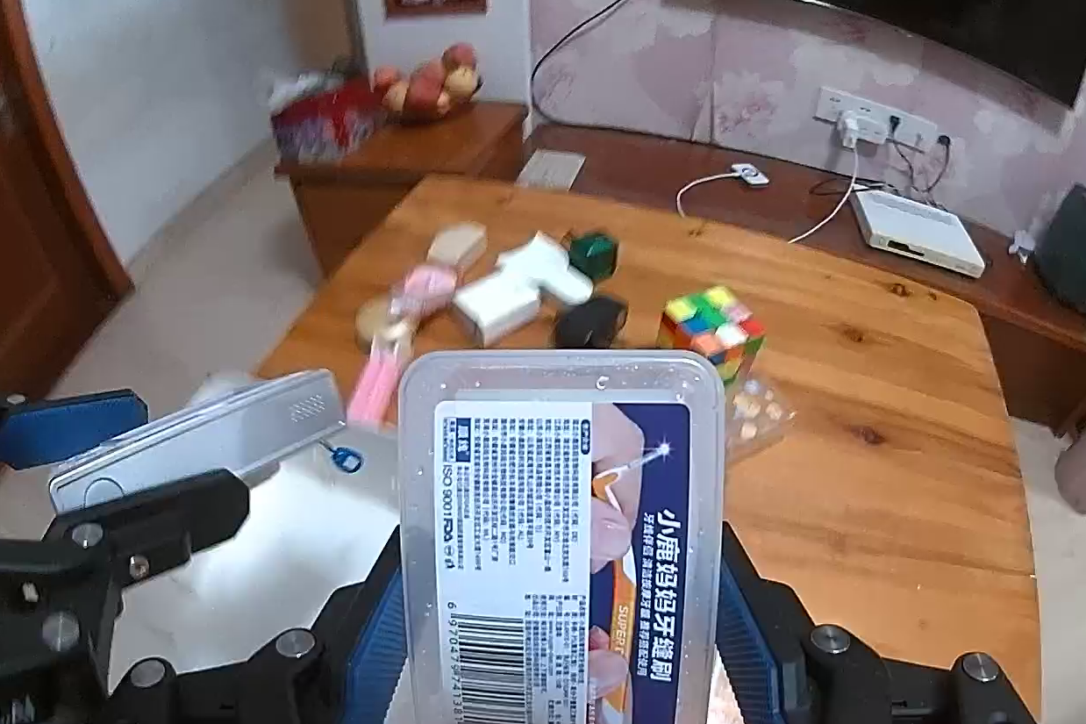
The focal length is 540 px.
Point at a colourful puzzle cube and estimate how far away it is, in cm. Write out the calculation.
Position in the image: (710, 322)
Edges: (668, 303), (755, 353)
Apparent size = √((755 - 668)² + (353 - 303)²) = 100 px
Actual size ≈ 7.1 cm
Distance = focal length · actual size / apparent size = 540 · 7.1 / 100 = 38.3 cm
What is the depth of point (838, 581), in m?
0.295
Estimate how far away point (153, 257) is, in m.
1.580
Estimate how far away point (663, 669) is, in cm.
9.0
